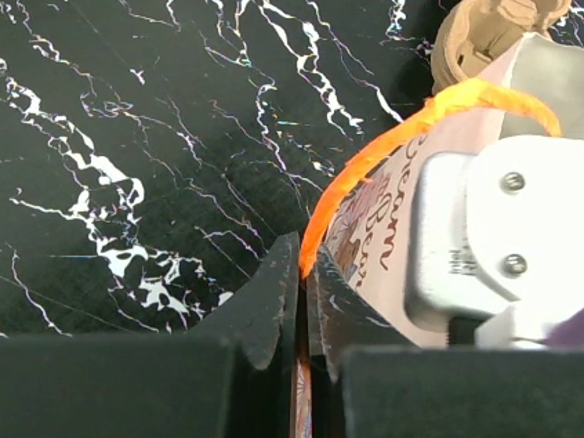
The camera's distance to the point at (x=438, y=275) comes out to 119 millimeters.
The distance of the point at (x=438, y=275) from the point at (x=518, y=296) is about 17 millimeters.
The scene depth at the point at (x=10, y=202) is 388 millimeters.
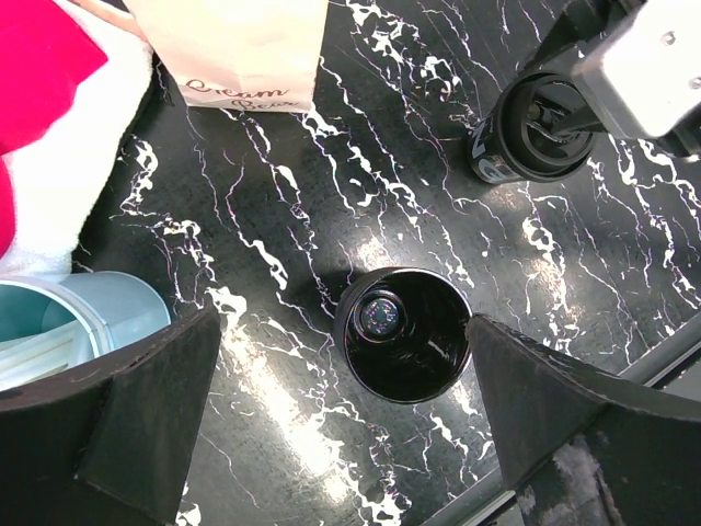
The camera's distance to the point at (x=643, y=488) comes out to 64 millimeters.
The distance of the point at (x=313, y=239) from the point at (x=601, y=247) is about 310 millimeters.
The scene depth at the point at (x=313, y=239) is 406 millimeters.
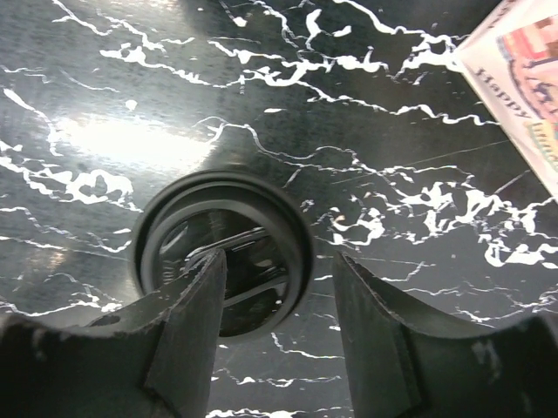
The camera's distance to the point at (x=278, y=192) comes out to 160 millimeters.
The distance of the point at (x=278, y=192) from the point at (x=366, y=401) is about 95 millimeters.
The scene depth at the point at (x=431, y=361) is 52 millimeters.
